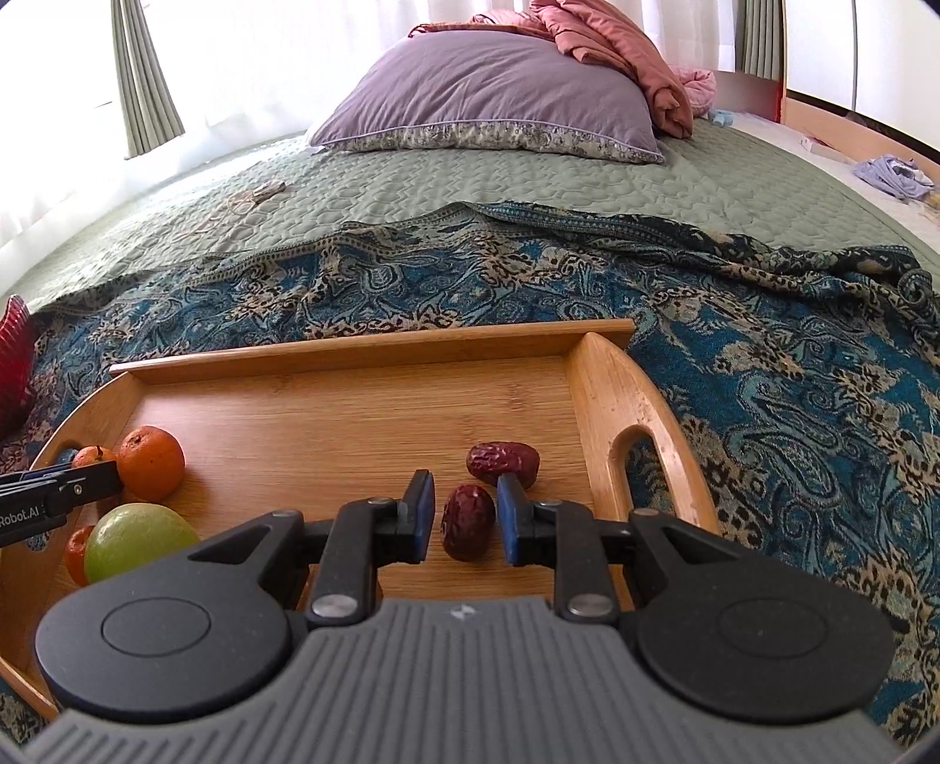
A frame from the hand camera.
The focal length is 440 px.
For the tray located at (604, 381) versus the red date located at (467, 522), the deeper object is the tray.
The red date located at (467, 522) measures 0.8 in across.
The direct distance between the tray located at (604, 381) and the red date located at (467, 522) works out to 3.8 in.
